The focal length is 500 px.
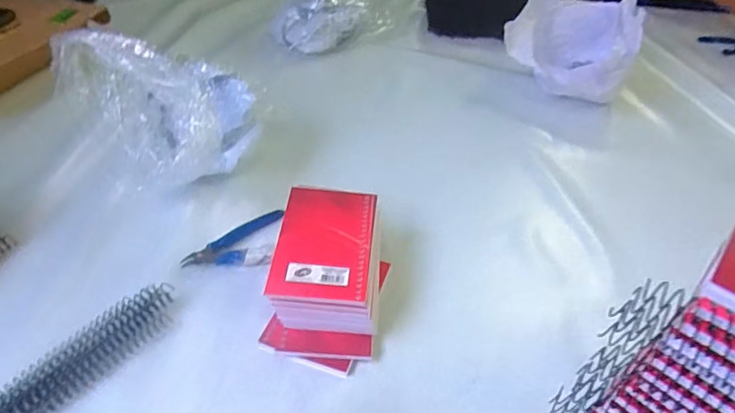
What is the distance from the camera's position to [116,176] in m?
0.543

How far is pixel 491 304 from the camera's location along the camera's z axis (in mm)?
470

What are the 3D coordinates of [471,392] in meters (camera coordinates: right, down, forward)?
(0.085, 0.152, 0.406)

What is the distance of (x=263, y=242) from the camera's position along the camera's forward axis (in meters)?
0.502

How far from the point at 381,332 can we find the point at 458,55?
63.6 centimetres

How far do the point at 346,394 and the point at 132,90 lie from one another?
15.12 inches

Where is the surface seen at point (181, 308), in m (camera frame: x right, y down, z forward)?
(-0.166, 0.091, 0.445)

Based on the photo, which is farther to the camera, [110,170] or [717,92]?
[717,92]

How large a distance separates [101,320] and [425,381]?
0.277 meters

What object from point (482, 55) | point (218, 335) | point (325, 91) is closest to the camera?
point (218, 335)

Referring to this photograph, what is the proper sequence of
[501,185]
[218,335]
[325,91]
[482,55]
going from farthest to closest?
[482,55], [325,91], [501,185], [218,335]

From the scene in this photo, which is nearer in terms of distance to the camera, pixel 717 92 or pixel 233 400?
pixel 233 400

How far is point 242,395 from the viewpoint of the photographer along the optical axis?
0.390 metres

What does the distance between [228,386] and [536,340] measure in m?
0.262

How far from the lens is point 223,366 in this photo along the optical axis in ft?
1.333

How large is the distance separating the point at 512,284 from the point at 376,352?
0.156 metres

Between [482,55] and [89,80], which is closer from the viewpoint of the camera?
[89,80]

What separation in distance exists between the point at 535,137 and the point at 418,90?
0.705 ft

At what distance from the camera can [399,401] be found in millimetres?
398

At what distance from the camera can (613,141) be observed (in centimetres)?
70.6

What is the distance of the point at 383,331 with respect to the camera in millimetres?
439

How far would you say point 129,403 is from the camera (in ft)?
1.256

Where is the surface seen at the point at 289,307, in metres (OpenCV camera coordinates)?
(-0.064, 0.083, 0.410)
